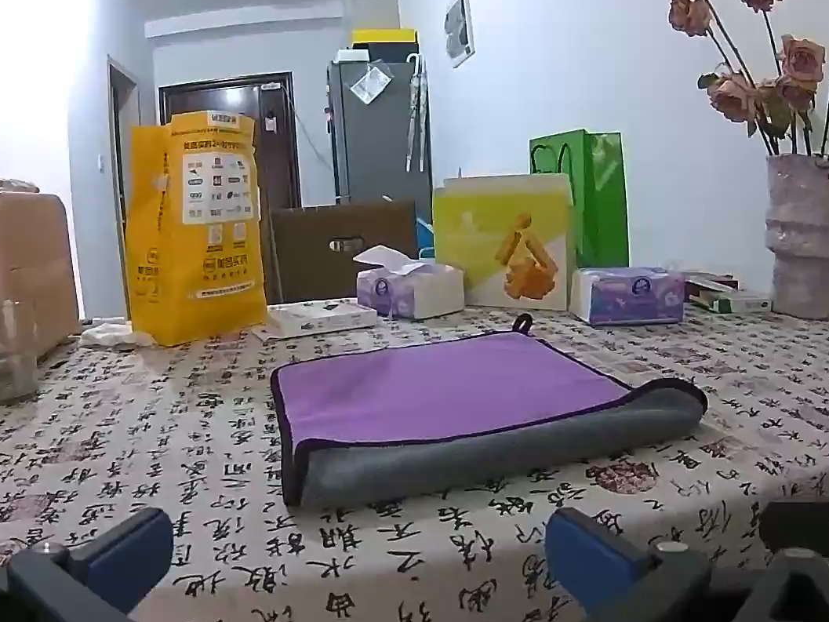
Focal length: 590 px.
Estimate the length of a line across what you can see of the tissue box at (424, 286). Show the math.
Real span ≈ 16.0 cm
Endpoints: (357, 278), (463, 291)
Apparent span = √((463 - 357)² + (291 - 278)²) = 107 px
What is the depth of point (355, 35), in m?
3.300
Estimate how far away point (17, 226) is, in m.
0.647
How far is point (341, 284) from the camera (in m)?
1.586
